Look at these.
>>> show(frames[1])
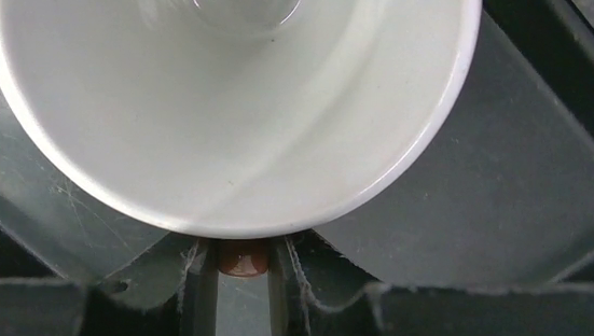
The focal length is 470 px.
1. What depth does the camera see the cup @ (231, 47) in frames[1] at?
around 154 mm
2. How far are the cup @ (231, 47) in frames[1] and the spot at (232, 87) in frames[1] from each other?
around 25 mm
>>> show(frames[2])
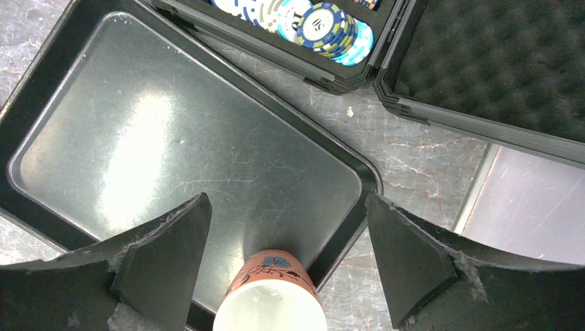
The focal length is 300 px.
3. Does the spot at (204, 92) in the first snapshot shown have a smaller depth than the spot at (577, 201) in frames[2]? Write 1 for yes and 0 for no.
1
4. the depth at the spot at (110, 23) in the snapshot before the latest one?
around 115 mm
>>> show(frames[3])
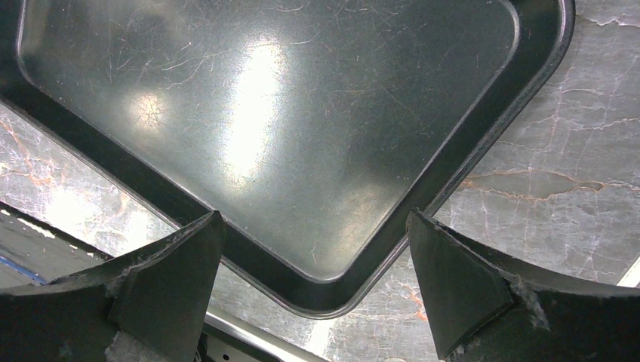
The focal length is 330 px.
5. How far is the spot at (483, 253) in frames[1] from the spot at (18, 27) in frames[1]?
around 197 mm
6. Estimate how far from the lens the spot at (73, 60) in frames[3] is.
around 248 mm
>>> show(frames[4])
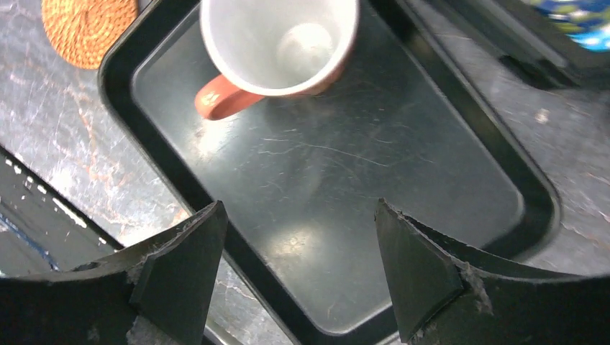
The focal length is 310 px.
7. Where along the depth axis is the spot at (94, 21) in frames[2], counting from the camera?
around 287 mm
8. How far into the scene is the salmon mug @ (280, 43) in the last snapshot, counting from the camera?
around 261 mm
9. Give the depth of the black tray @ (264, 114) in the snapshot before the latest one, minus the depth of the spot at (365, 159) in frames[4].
-45 mm
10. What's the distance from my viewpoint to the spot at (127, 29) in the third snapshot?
around 228 mm
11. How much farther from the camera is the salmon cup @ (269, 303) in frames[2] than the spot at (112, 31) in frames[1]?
113 mm
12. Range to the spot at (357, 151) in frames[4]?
around 263 mm
